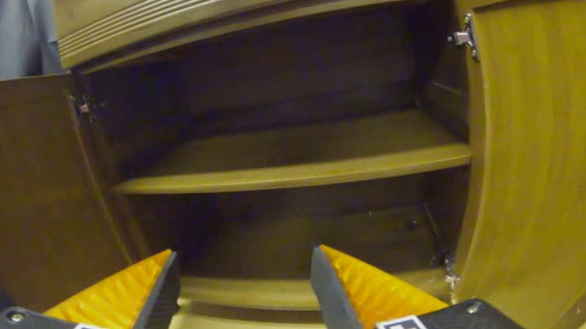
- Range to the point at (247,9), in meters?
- 0.266 meters.
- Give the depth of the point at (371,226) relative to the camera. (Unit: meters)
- 0.635 meters.
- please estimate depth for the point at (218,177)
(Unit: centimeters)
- 40.8 centimeters.
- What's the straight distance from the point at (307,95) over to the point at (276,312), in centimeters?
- 47.9 centimeters.
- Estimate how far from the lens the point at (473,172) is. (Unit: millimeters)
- 303 millimeters.
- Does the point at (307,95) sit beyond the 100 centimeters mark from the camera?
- No.
